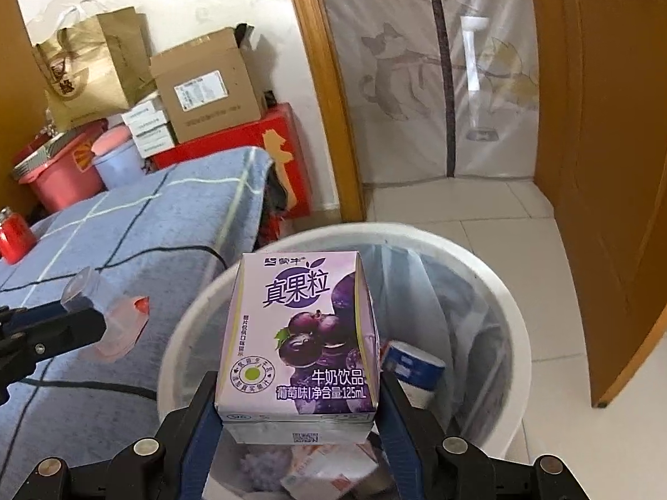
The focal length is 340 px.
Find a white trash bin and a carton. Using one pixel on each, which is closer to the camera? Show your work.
White trash bin: pixel (492, 366), depth ≈ 19.6 cm
Carton: pixel (300, 346), depth ≈ 11.1 cm
Compare the depths: 11.1 < 19.6
Closer to the camera: carton
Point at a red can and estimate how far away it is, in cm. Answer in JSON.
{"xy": [13, 238], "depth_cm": 49.1}
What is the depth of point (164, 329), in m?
0.258
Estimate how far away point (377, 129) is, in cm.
117.2
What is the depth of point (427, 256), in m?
0.257
